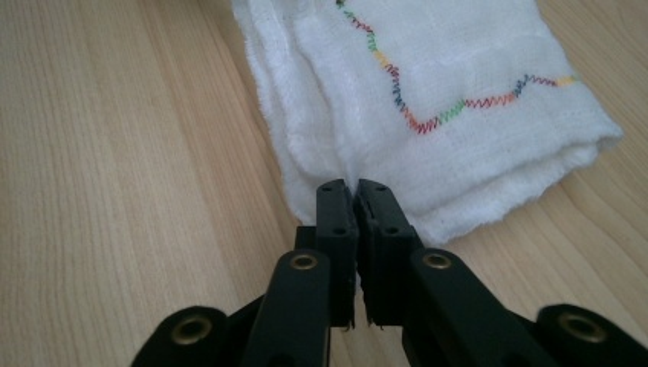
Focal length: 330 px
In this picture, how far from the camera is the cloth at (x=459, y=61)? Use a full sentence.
The distance between the lens and the cloth at (x=459, y=61) is 0.127 m.
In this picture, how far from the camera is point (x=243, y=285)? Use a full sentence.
The distance between the lens and point (x=243, y=285) is 0.116 m.
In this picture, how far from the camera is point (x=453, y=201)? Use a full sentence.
The distance between the lens and point (x=453, y=201) is 0.110 m.
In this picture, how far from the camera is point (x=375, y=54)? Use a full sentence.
The distance between the lens and point (x=375, y=54) is 0.122 m.
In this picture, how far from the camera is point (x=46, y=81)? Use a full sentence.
The distance between the lens and point (x=46, y=81) is 0.139 m.
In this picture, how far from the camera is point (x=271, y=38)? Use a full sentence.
The distance between the lens and point (x=271, y=38) is 0.131 m.
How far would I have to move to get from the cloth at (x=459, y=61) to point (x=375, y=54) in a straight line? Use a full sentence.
A string stretched from the cloth at (x=459, y=61) to point (x=375, y=54) would measure 0.034 m.
